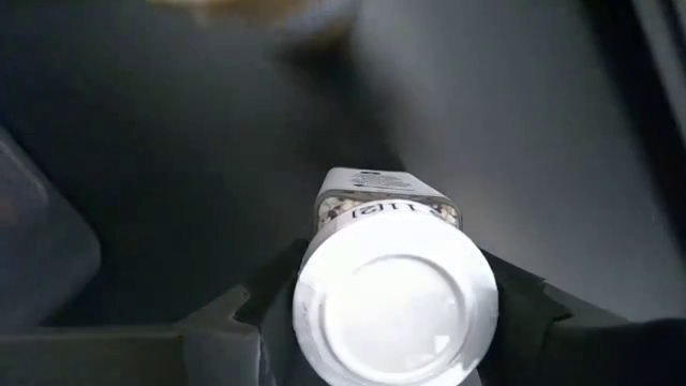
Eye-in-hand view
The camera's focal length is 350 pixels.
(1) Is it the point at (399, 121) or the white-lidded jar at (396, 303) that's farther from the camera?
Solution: The point at (399, 121).
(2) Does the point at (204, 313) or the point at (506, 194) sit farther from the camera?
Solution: The point at (506, 194).
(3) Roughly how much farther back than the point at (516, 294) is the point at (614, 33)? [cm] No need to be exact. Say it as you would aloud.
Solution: Nine centimetres.
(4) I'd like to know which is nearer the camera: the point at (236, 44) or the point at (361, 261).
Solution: The point at (361, 261).
